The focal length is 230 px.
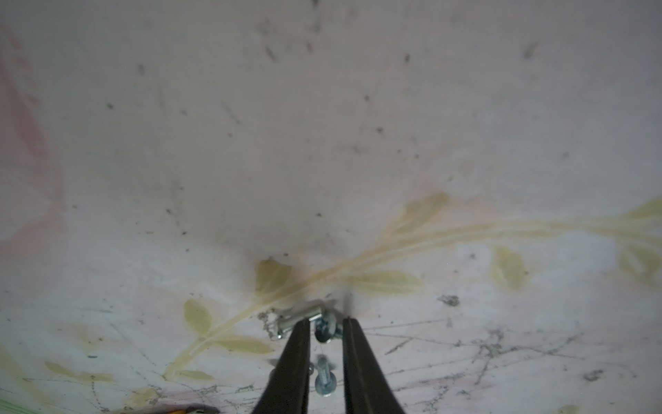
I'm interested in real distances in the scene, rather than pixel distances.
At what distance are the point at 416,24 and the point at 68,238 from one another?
121 mm

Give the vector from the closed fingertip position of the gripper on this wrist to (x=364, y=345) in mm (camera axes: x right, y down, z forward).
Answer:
(12, -5, -17)

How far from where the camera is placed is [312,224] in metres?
0.07

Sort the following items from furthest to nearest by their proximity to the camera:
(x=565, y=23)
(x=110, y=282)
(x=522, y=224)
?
(x=110, y=282)
(x=522, y=224)
(x=565, y=23)

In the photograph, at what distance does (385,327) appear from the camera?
105mm

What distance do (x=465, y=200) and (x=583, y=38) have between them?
0.04 m

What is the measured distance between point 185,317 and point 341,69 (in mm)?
115

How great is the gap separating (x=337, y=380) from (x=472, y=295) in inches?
3.64

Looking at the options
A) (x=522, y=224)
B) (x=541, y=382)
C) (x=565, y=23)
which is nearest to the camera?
(x=565, y=23)

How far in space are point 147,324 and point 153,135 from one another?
0.307 feet

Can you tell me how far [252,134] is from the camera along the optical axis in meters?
0.06

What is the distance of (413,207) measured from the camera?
2.75 inches

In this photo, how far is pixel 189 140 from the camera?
61 mm

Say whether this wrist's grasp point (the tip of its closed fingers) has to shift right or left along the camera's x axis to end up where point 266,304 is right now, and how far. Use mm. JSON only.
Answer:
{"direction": "left", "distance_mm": 26}

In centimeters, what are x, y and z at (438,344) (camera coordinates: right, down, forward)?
(5.3, 6.4, 11.2)

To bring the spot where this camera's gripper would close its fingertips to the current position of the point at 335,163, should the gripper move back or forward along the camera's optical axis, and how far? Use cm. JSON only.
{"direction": "back", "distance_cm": 3.2}

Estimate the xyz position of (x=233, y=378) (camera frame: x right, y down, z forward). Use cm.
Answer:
(-5.5, 9.8, 13.8)

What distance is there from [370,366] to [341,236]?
3.7 cm

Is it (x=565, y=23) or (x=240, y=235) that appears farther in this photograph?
(x=240, y=235)

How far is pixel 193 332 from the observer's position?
0.364 ft

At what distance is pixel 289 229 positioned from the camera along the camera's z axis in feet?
0.25

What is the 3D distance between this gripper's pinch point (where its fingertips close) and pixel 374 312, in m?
0.02

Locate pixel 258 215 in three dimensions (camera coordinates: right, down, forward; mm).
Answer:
(-21, 4, 73)

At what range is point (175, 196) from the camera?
0.07 m

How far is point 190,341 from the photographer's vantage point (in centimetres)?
11.6

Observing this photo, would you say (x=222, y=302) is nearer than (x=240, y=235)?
No

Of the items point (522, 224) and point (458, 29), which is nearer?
point (458, 29)
